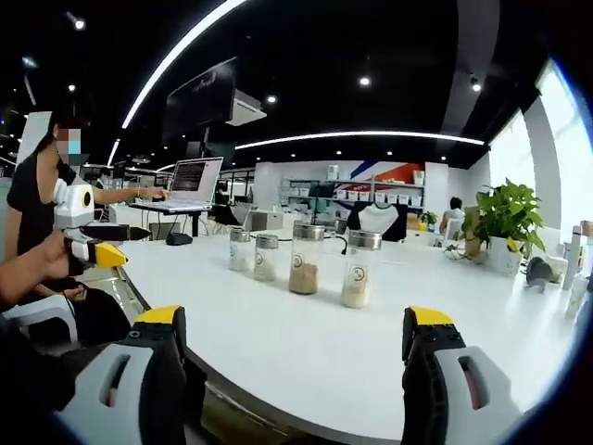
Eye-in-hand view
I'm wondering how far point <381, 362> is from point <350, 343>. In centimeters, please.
4.7 centimeters
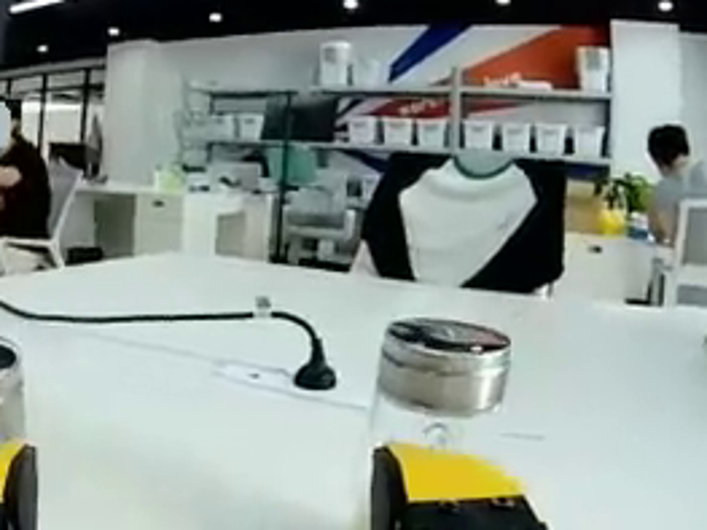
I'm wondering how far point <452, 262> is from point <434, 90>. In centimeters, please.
421.3 centimeters
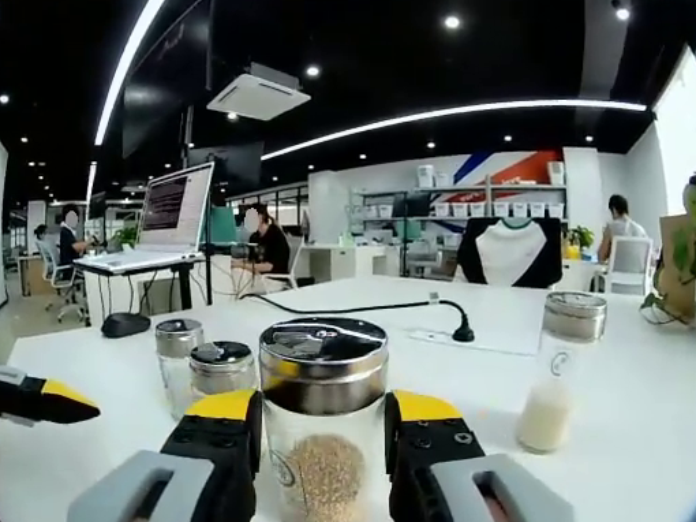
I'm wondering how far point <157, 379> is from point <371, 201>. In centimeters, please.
567.5 centimeters
